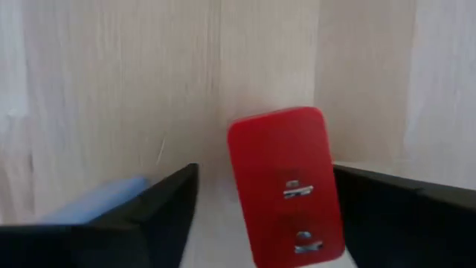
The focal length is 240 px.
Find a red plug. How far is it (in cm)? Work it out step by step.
Position in the image: (284, 187)
Endpoints: (239, 199), (335, 179)
Size in pixels = sqrt((335 - 239)**2 + (199 - 179)**2) = 98 px
Actual size ~ 2.9 cm
Depth = focal length * actual size / size in pixels = 240 * 2.9 / 98 = 7.1 cm
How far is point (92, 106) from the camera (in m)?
0.12
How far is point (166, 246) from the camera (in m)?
0.07
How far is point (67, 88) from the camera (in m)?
0.12
